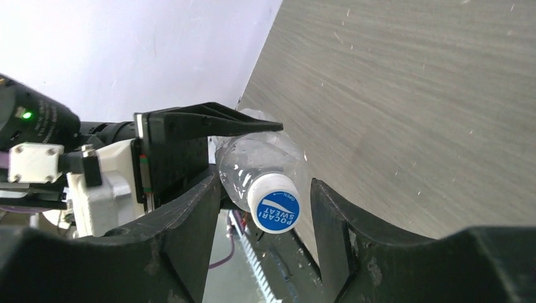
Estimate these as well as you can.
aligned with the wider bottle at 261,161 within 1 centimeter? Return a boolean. false
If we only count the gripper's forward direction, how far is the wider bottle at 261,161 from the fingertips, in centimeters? 3.4 centimeters
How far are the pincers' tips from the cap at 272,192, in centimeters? 0.7 centimeters
